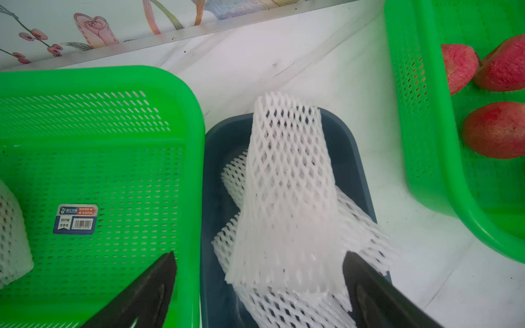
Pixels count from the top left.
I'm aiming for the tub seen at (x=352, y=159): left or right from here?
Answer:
Right
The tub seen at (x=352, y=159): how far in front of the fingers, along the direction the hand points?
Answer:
9.7 cm
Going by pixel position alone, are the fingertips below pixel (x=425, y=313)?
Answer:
No
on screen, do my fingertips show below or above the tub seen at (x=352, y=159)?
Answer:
Below
